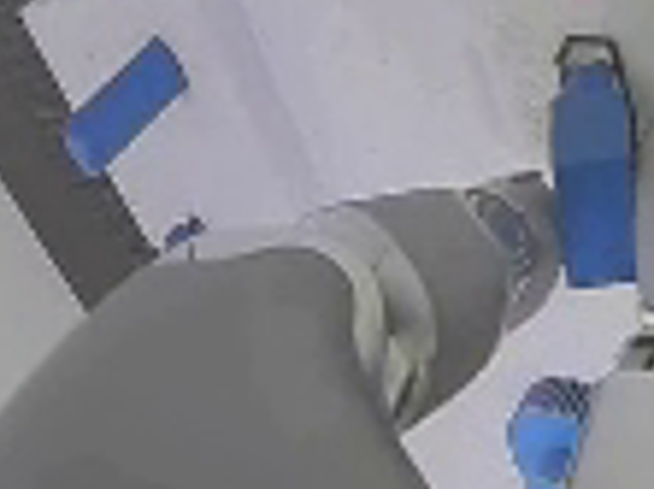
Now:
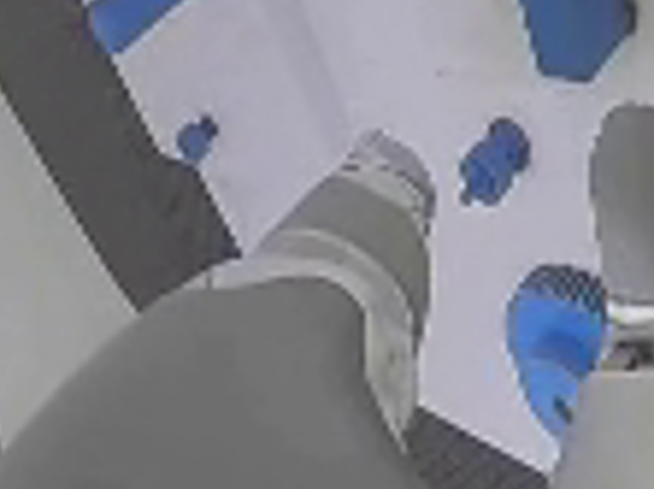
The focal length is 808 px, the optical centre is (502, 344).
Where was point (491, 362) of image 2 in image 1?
[496, 468]
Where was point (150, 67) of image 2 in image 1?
[136, 173]
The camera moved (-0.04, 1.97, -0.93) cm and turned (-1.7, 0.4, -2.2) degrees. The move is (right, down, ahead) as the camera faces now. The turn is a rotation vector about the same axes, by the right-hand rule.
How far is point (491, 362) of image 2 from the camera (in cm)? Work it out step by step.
Match in image 1: (496, 468)
Lens distortion: too large to triangulate
Depth ≈ 29.3 cm
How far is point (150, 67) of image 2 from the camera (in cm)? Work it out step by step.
Match in image 1: (136, 173)
Lens distortion: too large to triangulate
Depth ≈ 29.5 cm
